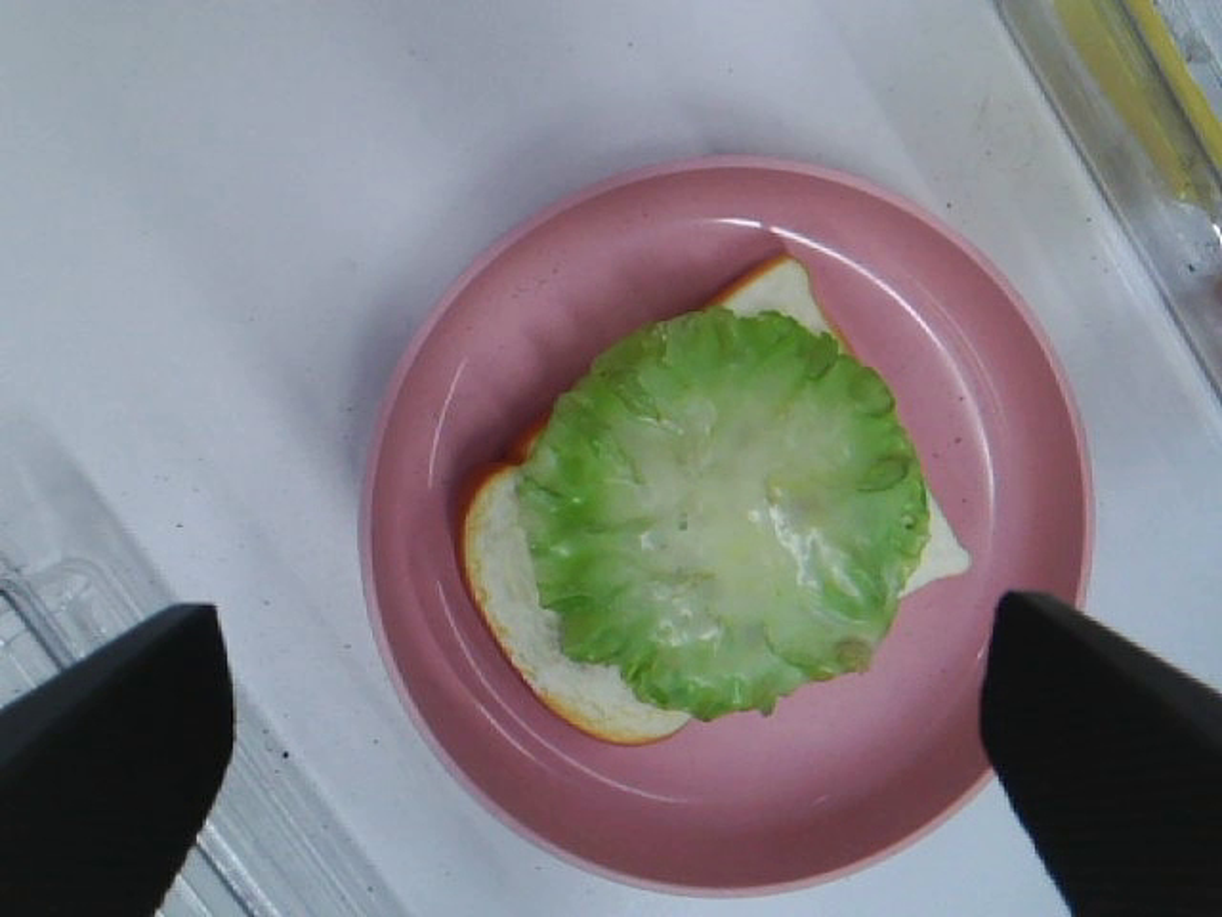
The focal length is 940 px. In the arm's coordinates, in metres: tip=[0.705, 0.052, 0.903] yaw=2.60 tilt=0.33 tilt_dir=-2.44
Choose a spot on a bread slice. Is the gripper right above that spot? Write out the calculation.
Bread slice: at (501, 575)
Spot straight below the gripper: (539, 507)
Offset right in the image ~ -0.010 m
Offset up in the image ~ -0.020 m
Image right, in the arm's axes = (cos(yaw), sin(yaw)) = (cos(2.60), sin(2.60)) = (-0.857, 0.516)
Image up, in the arm's axes = (-sin(yaw), cos(yaw)) = (-0.516, -0.857)
Move = offset right * image right + offset up * image up = -0.010 * (-0.857, 0.516) + (-0.020) * (-0.516, -0.857) = (0.019, 0.012) m
Goal = tip + move = (0.705, 0.052) + (0.019, 0.012) = (0.724, 0.064) m
Distance to move = sqrt(0.019**2 + 0.012**2) = 0.022 m
Lined up (within 0.02 m)? 0.022 >= 0.02, so no
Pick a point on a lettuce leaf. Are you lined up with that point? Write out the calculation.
Lettuce leaf: at (724, 509)
Spot straight below the gripper: (539, 507)
Offset right in the image ~ 0.052 m
Offset up in the image ~ 0.000 m
Image right, in the arm's axes = (cos(yaw), sin(yaw)) = (cos(2.60), sin(2.60)) = (-0.857, 0.516)
Image up, in the arm's axes = (-sin(yaw), cos(yaw)) = (-0.516, -0.857)
Move = offset right * image right + offset up * image up = 0.052 * (-0.857, 0.516) + 0.000 * (-0.516, -0.857) = (-0.045, 0.027) m
Goal = tip + move = (0.705, 0.052) + (-0.045, 0.027) = (0.660, 0.079) m
Distance to move = sqrt((-0.045)**2 + 0.027**2) = 0.052 m
Lined up (within 0.02 m)? 0.052 >= 0.02, so no
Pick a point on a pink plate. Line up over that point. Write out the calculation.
Pink plate: at (411, 440)
Spot straight below the gripper: (539, 507)
Offset right in the image ~ -0.036 m
Offset up in the image ~ 0.017 m
Image right, in the arm's axes = (cos(yaw), sin(yaw)) = (cos(2.60), sin(2.60)) = (-0.857, 0.516)
Image up, in the arm's axes = (-sin(yaw), cos(yaw)) = (-0.516, -0.857)
Move = offset right * image right + offset up * image up = -0.036 * (-0.857, 0.516) + 0.017 * (-0.516, -0.857) = (0.022, -0.033) m
Goal = tip + move = (0.705, 0.052) + (0.022, -0.033) = (0.727, 0.019) m
Distance to move = sqrt(0.022**2 + (-0.033)**2) = 0.040 m
Already lined up (within 0.02 m)? 0.040 >= 0.02, so no
